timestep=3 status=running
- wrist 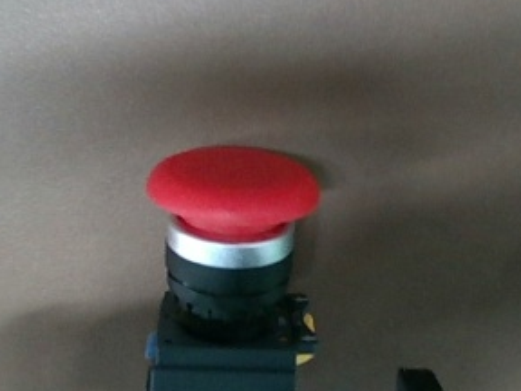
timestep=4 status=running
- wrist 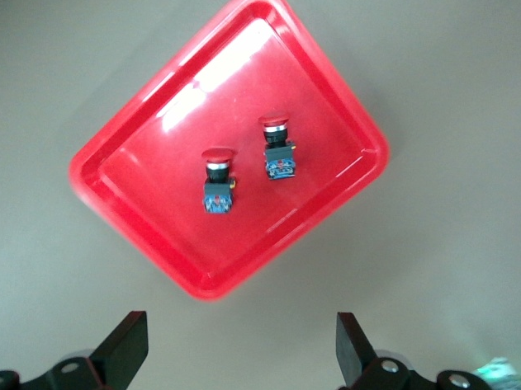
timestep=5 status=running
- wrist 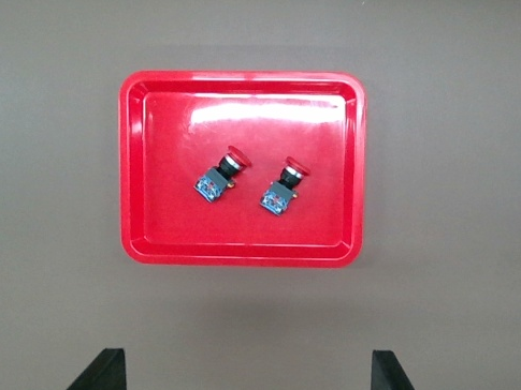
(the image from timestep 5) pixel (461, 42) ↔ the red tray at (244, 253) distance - 416 millimeters
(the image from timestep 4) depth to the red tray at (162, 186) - 422 millimeters
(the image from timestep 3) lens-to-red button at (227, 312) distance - 157 millimeters
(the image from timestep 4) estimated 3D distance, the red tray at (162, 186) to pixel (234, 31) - 210 millimeters
